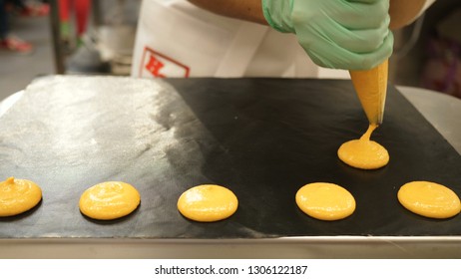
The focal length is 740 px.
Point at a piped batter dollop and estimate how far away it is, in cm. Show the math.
Position in the image: (109, 200)
Endpoints: (79, 204), (140, 196)
Span in pixels = sqrt((140 - 79)^2 + (204 - 196)^2) = 62 px
True span: about 5.2 cm
Distance = focal length * true span / span in pixels = 740 * 5.2 / 62 = 62.1 cm
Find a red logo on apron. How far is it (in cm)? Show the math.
Position in the image: (161, 66)
Endpoints: (142, 61), (188, 72)
Span in pixels = sqrt((188 - 142)^2 + (72 - 61)^2) = 47 px
True span: about 5.8 cm
Distance = focal length * true span / span in pixels = 740 * 5.8 / 47 = 91.3 cm
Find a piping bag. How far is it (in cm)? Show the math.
Position in the image: (372, 91)
Endpoints: (370, 69), (374, 125)
Span in pixels = sqrt((374 - 370)^2 + (125 - 69)^2) = 56 px
True span: about 5.2 cm
Distance = focal length * true span / span in pixels = 740 * 5.2 / 56 = 68.7 cm
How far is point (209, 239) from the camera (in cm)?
60.4
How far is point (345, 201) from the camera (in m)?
0.64
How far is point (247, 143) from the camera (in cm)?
73.6
